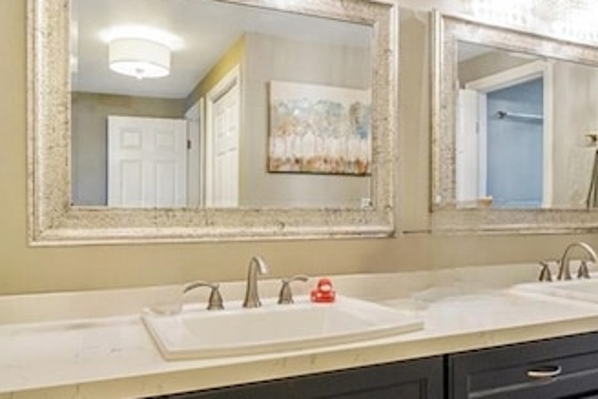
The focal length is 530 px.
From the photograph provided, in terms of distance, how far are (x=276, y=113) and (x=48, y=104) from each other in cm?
67

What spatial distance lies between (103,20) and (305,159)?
2.43ft

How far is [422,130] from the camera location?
2.01 meters

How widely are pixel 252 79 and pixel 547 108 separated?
1351mm

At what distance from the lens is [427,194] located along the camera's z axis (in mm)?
2015

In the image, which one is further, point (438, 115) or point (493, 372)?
point (438, 115)

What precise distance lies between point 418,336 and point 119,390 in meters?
0.66

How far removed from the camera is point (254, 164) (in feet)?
5.72

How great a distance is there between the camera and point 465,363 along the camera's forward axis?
1263mm

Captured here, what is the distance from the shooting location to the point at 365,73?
75.3 inches

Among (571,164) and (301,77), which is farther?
(571,164)

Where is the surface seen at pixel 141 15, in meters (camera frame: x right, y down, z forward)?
(-0.47, -0.55, 1.63)

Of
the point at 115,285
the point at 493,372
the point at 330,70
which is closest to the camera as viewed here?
the point at 493,372

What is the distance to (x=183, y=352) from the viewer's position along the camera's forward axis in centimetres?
105

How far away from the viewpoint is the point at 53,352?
1.16 metres

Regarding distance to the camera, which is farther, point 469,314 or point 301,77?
point 301,77

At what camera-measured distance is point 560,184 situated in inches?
91.2

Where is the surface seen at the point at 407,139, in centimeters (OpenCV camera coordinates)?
(41, -22, 199)

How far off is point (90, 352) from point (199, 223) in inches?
23.2

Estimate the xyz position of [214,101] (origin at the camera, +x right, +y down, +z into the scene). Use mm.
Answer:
(-262, -306, 1689)

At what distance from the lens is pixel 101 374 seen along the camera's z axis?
0.97 meters

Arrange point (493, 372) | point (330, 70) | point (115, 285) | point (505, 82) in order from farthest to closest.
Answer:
point (505, 82) → point (330, 70) → point (115, 285) → point (493, 372)

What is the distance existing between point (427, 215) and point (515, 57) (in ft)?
2.65
